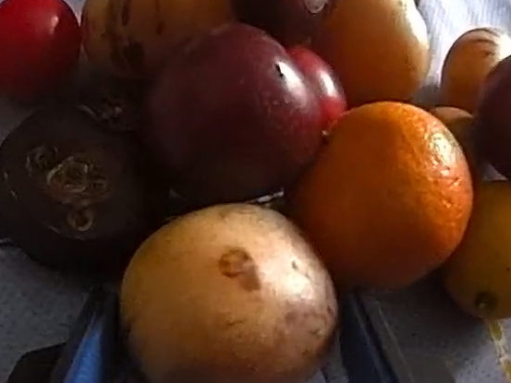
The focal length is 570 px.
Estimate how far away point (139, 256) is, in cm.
11.3
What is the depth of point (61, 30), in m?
0.144
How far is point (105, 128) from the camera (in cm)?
13.2
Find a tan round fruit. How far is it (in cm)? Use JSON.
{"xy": [229, 305], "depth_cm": 10.0}
